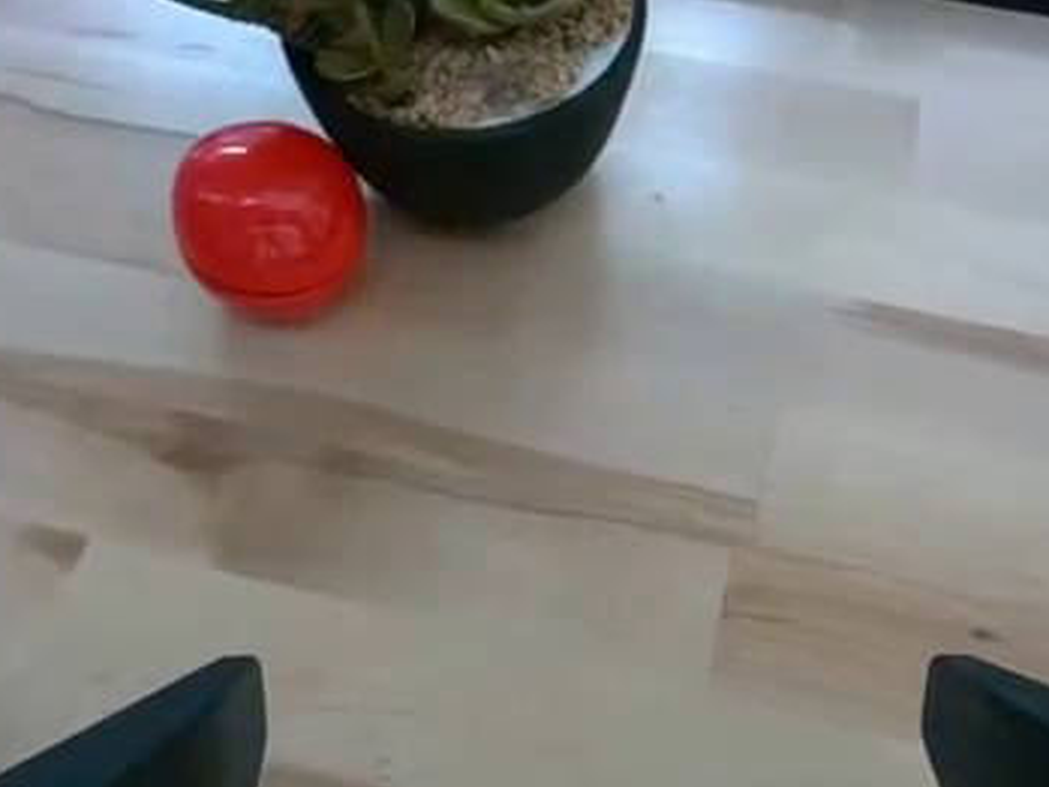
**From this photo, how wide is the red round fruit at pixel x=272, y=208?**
5.2 cm

